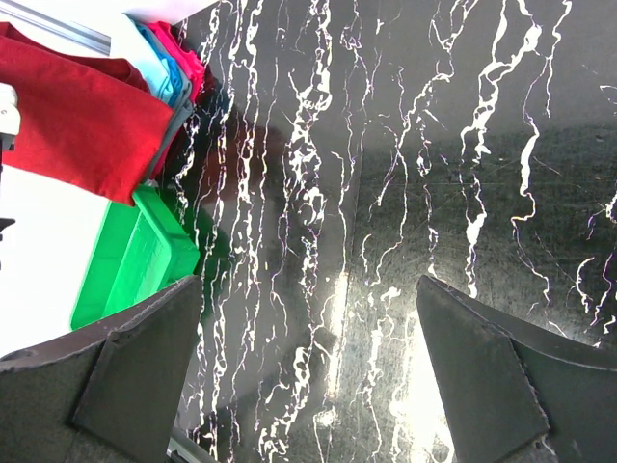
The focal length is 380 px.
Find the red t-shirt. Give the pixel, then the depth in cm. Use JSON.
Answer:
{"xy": [82, 125], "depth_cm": 54.6}

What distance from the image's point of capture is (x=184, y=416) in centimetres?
59.7

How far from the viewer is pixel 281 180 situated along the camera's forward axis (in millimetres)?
488

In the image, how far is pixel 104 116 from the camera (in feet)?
1.813

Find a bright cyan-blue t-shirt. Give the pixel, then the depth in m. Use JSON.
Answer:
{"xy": [166, 75], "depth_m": 0.581}

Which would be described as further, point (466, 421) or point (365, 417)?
point (365, 417)

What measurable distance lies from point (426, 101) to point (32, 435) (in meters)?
0.378

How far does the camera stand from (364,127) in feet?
1.342

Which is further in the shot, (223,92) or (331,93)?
(223,92)

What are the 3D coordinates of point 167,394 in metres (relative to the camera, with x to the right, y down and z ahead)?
(-0.044, 0.049, 0.114)

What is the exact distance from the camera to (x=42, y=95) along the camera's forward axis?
0.508 meters

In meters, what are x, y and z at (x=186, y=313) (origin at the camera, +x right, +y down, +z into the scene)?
(-0.044, 0.027, 0.132)

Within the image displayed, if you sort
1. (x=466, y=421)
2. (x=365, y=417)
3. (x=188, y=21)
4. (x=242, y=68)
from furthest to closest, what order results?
(x=188, y=21) > (x=242, y=68) > (x=365, y=417) > (x=466, y=421)

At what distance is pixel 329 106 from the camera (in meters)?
0.444

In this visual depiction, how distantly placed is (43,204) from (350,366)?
2.229ft

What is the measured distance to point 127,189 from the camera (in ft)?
2.008

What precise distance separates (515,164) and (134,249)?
67.9cm

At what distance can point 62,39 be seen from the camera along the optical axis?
72.0 cm

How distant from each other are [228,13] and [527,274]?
0.567 metres
